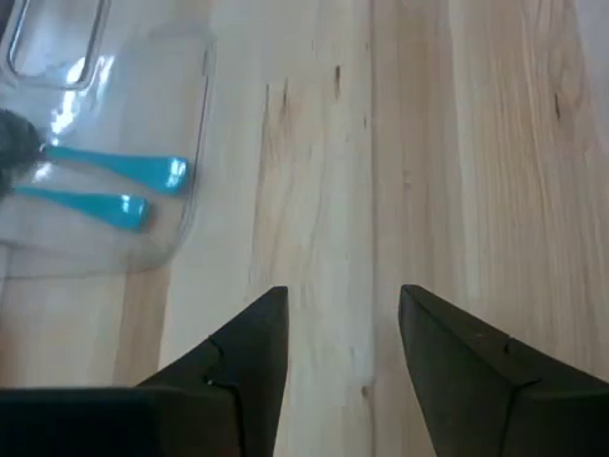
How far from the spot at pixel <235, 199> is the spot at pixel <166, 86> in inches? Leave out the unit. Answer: 3.7
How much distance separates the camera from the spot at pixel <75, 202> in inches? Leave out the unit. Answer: 9.0
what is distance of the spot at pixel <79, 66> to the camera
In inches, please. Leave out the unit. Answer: 11.2
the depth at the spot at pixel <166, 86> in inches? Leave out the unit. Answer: 9.4
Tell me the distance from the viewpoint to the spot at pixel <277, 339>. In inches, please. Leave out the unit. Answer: 3.2
